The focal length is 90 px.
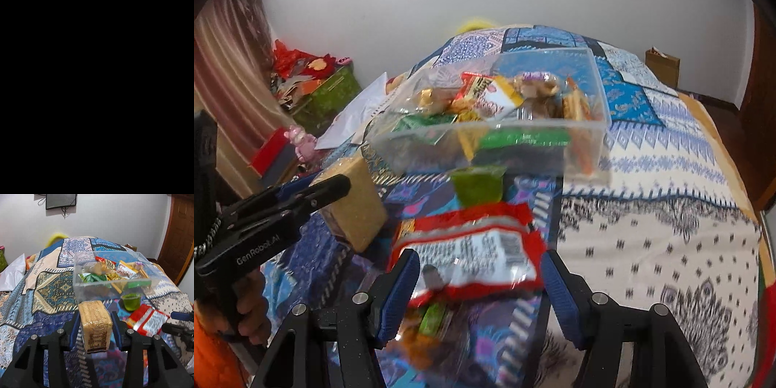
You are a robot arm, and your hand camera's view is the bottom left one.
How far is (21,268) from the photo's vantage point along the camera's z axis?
1.776 ft

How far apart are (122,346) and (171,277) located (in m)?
2.165

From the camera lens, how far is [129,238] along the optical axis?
135.9cm

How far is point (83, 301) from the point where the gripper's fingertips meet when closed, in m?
0.113

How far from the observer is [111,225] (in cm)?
113.0

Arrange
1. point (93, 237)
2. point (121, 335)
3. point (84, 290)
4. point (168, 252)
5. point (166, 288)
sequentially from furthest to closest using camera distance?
1. point (168, 252)
2. point (93, 237)
3. point (166, 288)
4. point (84, 290)
5. point (121, 335)

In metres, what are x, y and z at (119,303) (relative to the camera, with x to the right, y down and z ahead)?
(0.059, 0.034, 0.238)

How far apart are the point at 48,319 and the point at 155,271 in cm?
34.0

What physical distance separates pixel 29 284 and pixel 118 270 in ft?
1.004

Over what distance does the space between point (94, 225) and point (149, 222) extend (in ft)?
3.530

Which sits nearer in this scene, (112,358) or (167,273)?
(112,358)

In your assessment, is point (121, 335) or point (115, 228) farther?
point (115, 228)

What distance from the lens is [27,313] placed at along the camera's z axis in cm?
21.9

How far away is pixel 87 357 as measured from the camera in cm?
13.6

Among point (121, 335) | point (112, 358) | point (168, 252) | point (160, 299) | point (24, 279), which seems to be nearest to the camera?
point (121, 335)

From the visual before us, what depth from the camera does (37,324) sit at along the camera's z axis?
0.578 feet

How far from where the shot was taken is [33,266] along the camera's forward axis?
1.308 feet

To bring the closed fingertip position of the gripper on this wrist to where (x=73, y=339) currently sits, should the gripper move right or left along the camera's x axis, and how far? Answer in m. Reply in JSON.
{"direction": "left", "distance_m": 0.019}

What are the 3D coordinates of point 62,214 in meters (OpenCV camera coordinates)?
(-0.445, -1.005, 0.826)

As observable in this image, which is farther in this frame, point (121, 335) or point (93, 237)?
point (93, 237)

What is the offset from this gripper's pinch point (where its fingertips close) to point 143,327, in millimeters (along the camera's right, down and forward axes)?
(86, 33, 10)

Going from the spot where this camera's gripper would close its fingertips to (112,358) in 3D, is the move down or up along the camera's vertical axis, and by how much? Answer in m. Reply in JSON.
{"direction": "down", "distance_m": 0.091}

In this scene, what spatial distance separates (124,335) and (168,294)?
0.300 metres

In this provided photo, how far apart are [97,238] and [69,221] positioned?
779 millimetres

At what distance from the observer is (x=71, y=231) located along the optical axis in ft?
3.472

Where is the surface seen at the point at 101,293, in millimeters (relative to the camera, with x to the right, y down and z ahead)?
(10, 5, 223)

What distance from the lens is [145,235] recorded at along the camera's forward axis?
1373mm
